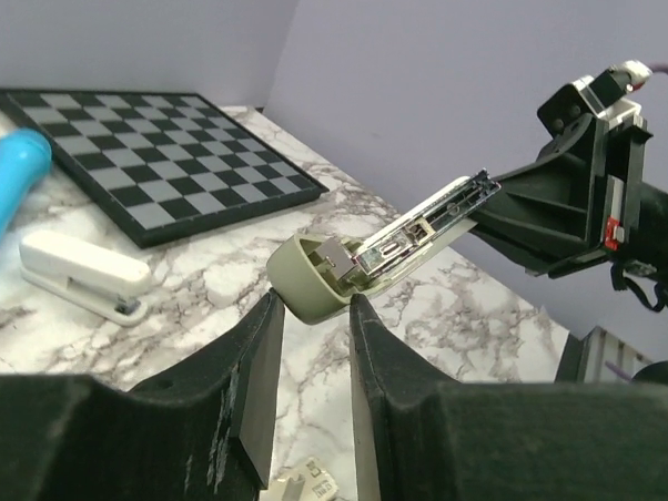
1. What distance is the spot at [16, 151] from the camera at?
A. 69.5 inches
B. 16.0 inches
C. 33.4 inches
B.
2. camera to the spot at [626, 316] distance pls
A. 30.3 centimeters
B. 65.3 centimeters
B.
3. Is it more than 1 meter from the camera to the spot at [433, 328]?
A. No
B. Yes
A.
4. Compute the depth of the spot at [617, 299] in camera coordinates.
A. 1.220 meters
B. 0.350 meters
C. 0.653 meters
C.
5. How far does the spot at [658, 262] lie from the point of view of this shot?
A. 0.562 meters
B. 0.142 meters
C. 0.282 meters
C.
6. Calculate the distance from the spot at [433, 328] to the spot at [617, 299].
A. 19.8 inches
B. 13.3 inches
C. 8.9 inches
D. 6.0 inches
B.
